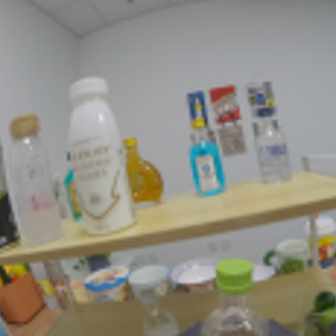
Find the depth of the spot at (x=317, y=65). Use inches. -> About 71 in.
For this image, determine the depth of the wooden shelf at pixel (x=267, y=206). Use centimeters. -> About 19 cm.
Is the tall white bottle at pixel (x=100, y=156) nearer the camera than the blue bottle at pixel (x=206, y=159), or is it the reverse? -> The tall white bottle.
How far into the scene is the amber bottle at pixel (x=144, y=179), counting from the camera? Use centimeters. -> About 33 cm.
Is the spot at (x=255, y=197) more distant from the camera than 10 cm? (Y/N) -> Y.
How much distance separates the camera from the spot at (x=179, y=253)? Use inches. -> About 82 in.
